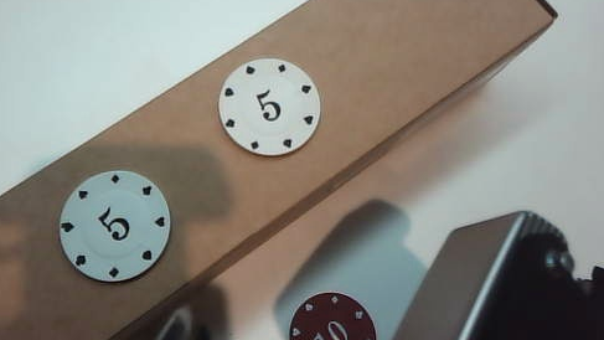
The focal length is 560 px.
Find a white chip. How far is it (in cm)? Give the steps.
Position in the image: (114, 223)
Endpoints: (115, 171), (115, 281)
Size in pixels = 281 - 171 = 110 px
True size ≈ 3.8 cm
Distance from the camera = focal length * true size / size in pixels = 560 * 3.8 / 110 = 19.3 cm
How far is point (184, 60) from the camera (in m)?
0.29
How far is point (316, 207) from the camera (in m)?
0.27
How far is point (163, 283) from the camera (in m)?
0.20
